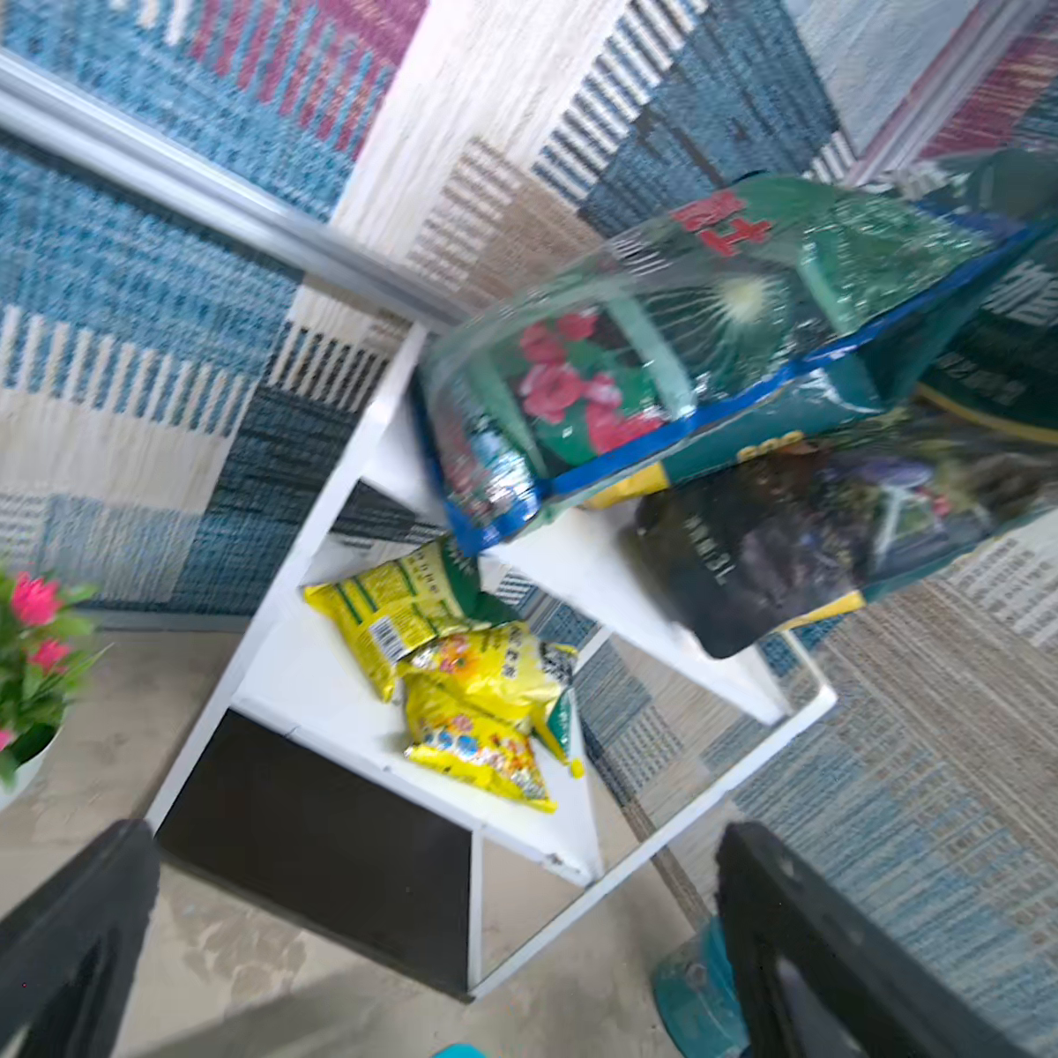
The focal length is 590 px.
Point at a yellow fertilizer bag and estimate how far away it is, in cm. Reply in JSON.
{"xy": [473, 747], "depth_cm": 39.4}
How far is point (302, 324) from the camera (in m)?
0.503
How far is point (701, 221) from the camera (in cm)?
31.5
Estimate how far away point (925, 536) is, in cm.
27.9
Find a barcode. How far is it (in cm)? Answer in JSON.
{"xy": [385, 637], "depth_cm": 42.1}
